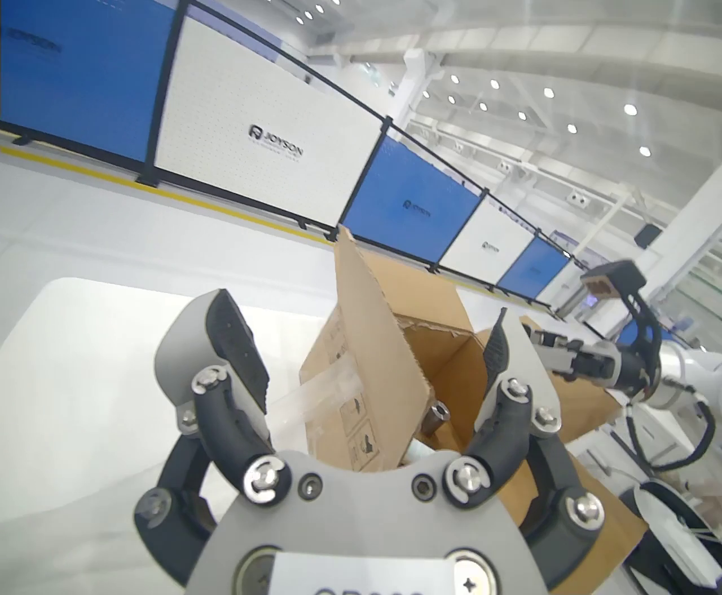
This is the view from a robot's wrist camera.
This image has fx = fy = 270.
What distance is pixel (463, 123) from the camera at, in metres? about 8.673 m
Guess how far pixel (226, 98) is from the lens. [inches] about 66.5 in
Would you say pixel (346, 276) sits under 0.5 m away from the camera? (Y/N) Y
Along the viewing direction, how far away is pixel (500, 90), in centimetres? about 780.4 cm
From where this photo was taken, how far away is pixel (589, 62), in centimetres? about 572.6 cm
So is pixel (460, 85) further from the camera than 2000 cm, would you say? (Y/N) N
